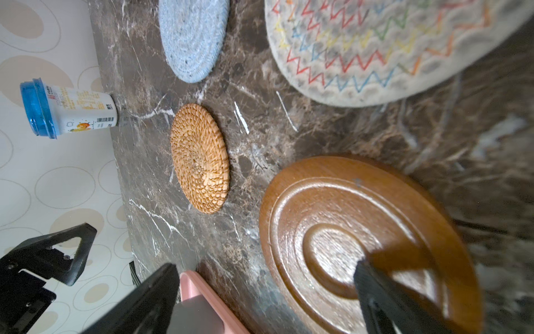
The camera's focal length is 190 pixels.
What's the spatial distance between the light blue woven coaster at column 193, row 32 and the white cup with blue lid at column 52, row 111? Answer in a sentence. The straight-line distance between the light blue woven coaster at column 193, row 32 and the white cup with blue lid at column 52, row 111 is 0.328 m.
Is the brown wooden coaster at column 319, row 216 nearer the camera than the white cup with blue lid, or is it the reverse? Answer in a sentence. Looking at the brown wooden coaster at column 319, row 216 and the white cup with blue lid, the camera sits closer to the brown wooden coaster.
